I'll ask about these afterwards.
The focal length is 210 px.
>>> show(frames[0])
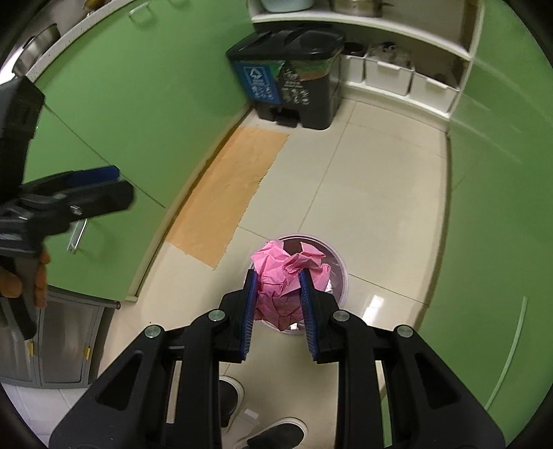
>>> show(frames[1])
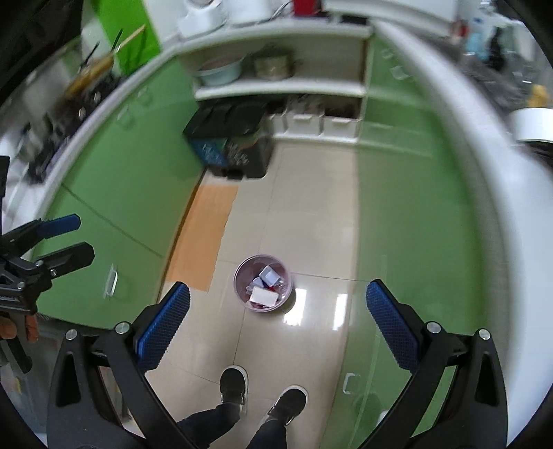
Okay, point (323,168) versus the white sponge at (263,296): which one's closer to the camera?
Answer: the white sponge at (263,296)
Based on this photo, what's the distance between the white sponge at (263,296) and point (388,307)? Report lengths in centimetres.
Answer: 82.8 centimetres
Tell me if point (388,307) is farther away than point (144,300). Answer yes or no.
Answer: no
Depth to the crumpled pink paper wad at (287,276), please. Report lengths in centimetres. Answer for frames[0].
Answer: 12.1 centimetres
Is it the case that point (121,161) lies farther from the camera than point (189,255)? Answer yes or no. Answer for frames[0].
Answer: no
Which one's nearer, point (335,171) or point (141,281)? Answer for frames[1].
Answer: point (141,281)
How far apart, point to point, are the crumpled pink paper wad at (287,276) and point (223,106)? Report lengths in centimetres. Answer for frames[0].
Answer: 86.5 centimetres
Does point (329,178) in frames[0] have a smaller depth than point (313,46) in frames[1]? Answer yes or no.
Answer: yes
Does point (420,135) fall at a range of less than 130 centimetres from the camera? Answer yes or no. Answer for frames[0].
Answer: yes
